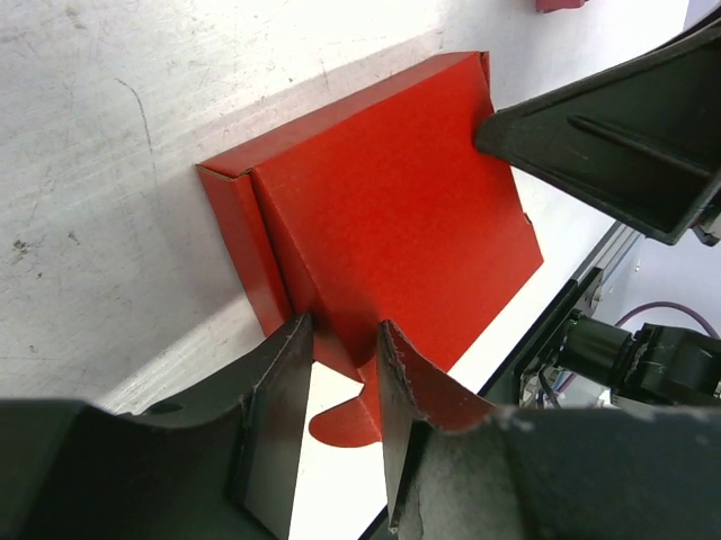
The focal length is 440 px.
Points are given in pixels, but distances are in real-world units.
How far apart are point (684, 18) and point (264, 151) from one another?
1.781ft

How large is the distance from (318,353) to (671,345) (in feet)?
1.288

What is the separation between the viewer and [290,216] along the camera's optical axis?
128 millimetres

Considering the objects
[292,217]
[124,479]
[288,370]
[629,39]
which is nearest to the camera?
[124,479]

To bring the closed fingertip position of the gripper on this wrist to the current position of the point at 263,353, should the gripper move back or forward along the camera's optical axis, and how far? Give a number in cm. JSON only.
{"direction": "back", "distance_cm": 4.4}

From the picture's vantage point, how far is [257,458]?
0.243 ft

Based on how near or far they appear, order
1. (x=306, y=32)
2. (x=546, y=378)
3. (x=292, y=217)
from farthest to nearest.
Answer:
(x=546, y=378) > (x=306, y=32) > (x=292, y=217)

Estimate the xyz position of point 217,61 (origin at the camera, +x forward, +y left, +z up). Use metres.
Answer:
(0.132, 0.042, 0.064)

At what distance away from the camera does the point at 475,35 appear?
0.217 meters

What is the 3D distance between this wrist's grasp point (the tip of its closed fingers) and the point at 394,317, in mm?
21

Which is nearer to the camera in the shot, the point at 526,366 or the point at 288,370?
the point at 288,370

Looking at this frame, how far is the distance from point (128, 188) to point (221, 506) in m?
0.096

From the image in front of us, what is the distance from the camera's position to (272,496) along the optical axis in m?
0.086

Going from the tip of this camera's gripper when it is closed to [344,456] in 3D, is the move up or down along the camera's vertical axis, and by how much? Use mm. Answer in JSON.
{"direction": "down", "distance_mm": 86}

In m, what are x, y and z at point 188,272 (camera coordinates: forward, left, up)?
(0.146, 0.056, 0.001)

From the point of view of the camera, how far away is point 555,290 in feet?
1.420

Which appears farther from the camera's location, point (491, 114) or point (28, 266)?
point (491, 114)

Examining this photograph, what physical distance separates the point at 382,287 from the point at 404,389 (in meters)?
0.071

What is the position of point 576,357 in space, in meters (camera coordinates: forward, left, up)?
(0.453, -0.224, -0.085)

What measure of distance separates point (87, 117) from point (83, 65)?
1.2cm

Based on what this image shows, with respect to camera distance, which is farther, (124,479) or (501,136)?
(501,136)

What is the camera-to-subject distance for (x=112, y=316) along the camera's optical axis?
0.133 metres

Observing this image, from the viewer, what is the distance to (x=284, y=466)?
0.327 feet

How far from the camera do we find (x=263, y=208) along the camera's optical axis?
12.8cm

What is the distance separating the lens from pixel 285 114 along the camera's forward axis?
0.154 m

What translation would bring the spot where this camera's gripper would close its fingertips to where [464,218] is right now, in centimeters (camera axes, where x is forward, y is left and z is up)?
(3.1, -4.8, 4.0)

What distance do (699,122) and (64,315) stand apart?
200 millimetres
